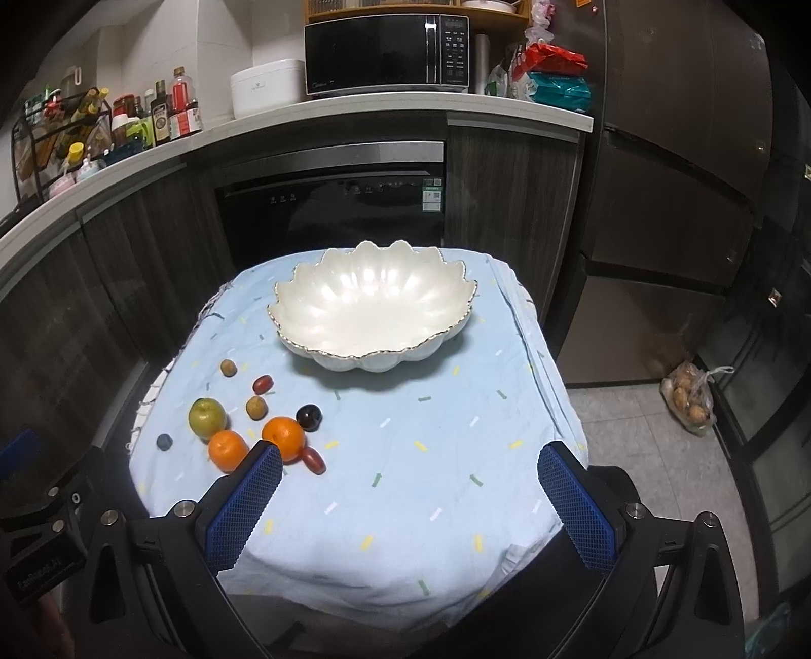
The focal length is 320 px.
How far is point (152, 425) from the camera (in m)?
0.31
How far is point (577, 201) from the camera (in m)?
0.63
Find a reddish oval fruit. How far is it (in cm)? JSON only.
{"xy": [310, 459], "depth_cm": 28.4}
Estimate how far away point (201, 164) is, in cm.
55.5
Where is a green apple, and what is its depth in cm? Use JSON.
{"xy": [207, 415], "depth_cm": 28.9}
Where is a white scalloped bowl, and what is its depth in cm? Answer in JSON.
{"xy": [373, 307], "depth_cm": 48.1}
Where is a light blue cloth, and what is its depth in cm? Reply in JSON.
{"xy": [429, 504], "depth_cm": 26.3}
